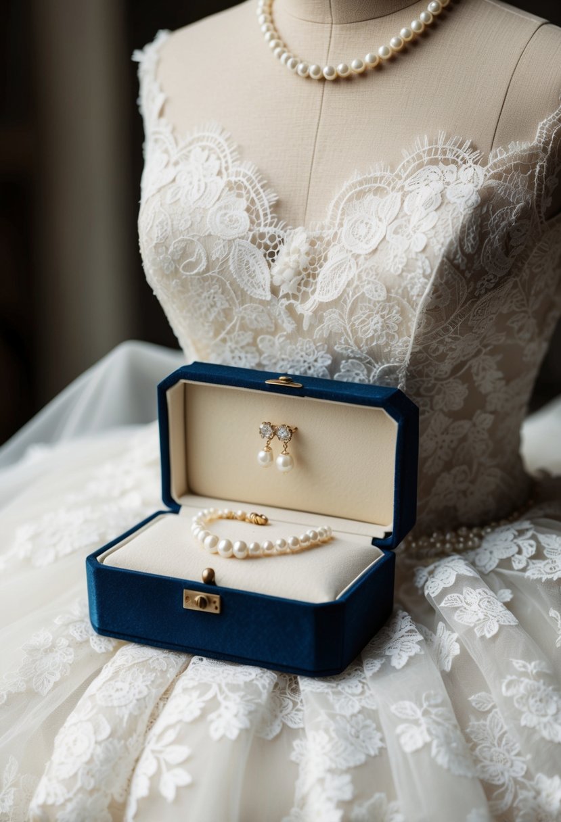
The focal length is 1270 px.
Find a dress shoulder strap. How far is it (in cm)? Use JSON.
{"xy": [149, 80], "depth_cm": 85.4}
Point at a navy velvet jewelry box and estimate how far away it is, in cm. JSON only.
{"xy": [298, 501], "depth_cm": 80.1}
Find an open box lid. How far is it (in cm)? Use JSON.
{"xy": [323, 444], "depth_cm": 78.1}
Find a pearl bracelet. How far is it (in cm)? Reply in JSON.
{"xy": [252, 547], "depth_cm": 74.0}
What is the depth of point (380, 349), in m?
0.764
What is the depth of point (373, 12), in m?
0.779
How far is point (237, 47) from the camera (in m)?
0.827
